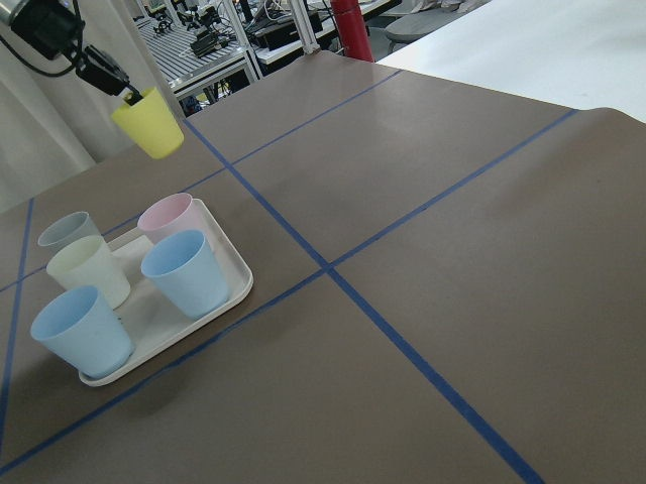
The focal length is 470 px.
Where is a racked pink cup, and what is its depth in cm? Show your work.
Pixel: (172, 216)
Edges: (137, 224), (199, 211)
Span in the image = √((199 - 137)² + (224 - 211)²) = 63 px
Physical span ≈ 7.9 cm
Depth = focal length · physical span / span in the image = 470 · 7.9 / 63 = 58.9 cm
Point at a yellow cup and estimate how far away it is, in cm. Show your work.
Pixel: (146, 121)
Edges: (134, 104), (167, 155)
Span in the image = √((167 - 134)² + (155 - 104)²) = 61 px
Physical span ≈ 8.3 cm
Depth = focal length · physical span / span in the image = 470 · 8.3 / 61 = 64.0 cm
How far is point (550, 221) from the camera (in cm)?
47.5
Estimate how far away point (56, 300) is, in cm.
51.1
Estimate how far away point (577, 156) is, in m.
0.540
